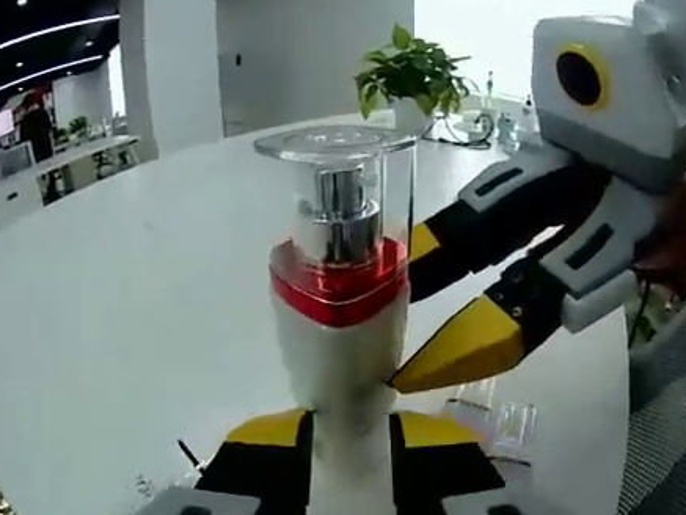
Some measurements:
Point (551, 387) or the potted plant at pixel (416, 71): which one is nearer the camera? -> point (551, 387)
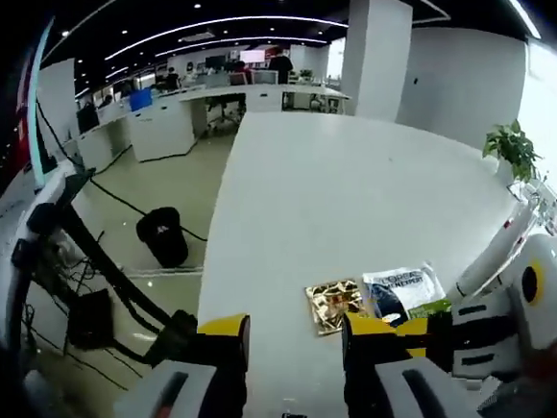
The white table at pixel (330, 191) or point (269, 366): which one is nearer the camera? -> point (269, 366)
